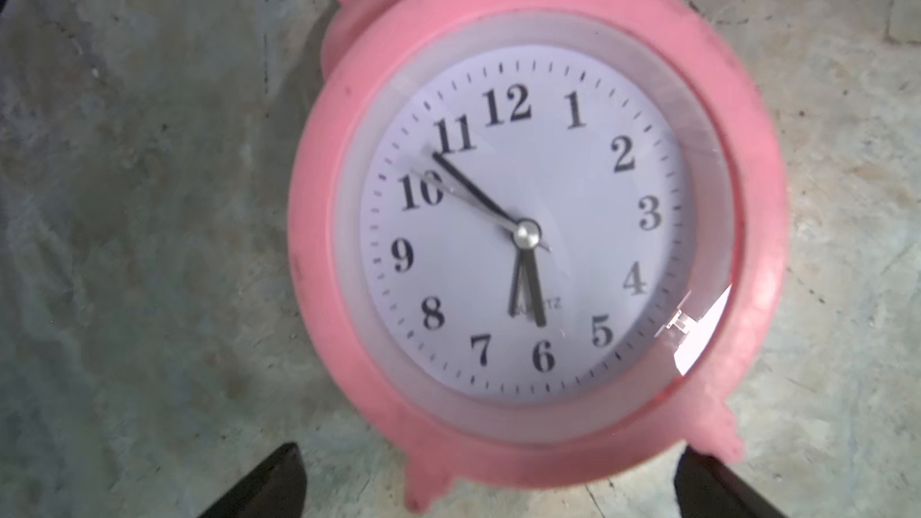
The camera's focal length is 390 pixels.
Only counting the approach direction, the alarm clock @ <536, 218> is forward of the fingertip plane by 2.0 centimeters.
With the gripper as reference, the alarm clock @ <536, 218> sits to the right.
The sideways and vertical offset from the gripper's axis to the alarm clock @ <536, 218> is 1.1 centimeters to the right and 5.1 centimeters up.
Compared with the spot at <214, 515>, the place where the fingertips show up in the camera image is higher.
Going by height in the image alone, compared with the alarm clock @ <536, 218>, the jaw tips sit lower.
